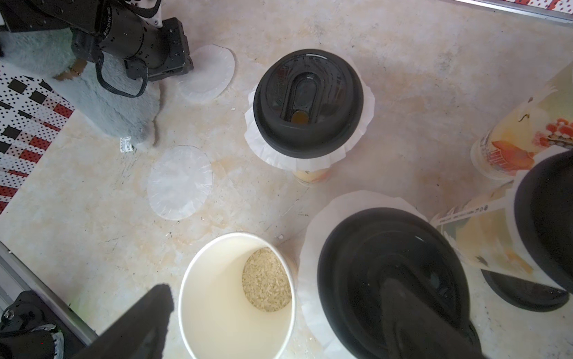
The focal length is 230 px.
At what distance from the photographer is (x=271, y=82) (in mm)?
184

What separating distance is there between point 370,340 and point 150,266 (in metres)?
0.339

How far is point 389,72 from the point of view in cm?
38.5

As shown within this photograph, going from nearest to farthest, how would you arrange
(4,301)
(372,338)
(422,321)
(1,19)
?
(422,321) < (372,338) < (1,19) < (4,301)

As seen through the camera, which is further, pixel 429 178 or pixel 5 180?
pixel 5 180

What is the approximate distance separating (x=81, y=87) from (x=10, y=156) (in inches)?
10.63

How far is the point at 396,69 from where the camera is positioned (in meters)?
0.384

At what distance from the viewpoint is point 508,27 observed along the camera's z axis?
380 millimetres

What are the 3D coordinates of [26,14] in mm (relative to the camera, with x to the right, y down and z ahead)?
(-218, -128, 175)

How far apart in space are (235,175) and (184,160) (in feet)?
0.315

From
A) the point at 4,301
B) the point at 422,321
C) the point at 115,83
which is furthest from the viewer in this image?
the point at 4,301

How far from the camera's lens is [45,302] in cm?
35.1

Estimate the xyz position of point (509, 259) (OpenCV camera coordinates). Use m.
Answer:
(0.166, 0.055, 0.185)

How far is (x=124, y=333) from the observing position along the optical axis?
0.067 metres

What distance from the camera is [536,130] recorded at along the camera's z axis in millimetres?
232

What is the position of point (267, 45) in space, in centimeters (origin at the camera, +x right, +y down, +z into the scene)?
(-3.8, -23.6, 42.7)

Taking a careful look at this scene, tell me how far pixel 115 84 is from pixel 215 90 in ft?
0.506

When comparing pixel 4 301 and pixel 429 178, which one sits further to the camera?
pixel 4 301

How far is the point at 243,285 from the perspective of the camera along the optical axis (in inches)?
11.18

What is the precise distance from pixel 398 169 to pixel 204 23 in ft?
1.493

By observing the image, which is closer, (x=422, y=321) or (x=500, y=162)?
(x=422, y=321)

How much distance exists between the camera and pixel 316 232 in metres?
0.171

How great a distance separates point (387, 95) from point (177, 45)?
1.099 feet
